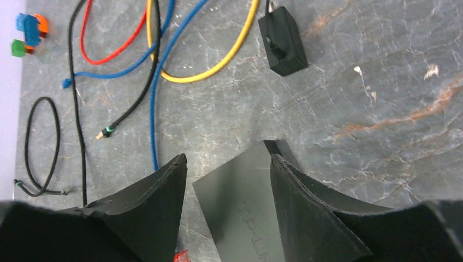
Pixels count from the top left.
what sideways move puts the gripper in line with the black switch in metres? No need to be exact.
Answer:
Right 0.05 m
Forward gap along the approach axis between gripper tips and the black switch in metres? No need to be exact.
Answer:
0.09 m
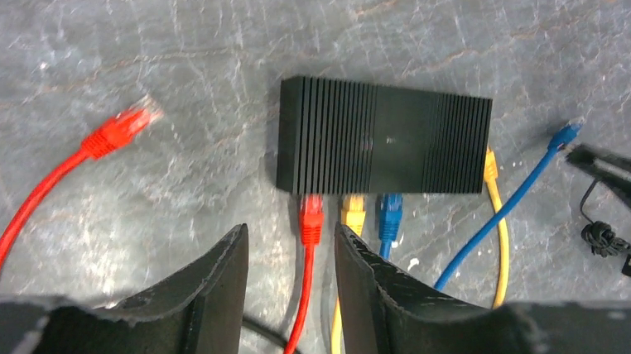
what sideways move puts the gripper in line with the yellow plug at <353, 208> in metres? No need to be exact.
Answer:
Right 0.04 m
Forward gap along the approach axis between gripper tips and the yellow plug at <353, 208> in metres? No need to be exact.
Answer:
0.05 m
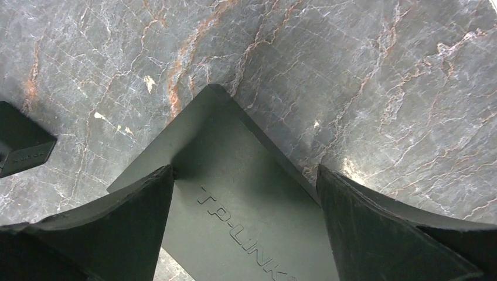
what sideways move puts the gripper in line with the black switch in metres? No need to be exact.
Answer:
Left 0.15 m
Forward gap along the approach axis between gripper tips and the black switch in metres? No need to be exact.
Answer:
0.03 m
